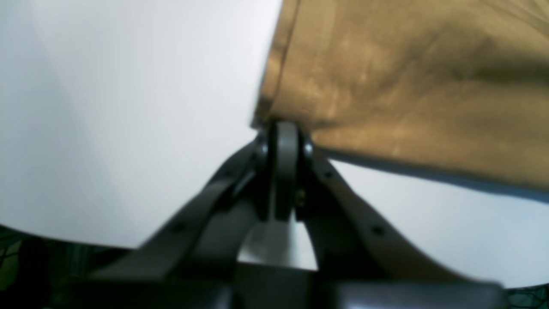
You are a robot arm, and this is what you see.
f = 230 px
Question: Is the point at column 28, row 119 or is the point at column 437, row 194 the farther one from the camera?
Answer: point at column 437, row 194

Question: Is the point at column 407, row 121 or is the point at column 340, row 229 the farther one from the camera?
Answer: point at column 407, row 121

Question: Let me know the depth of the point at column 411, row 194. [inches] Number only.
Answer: 5.4

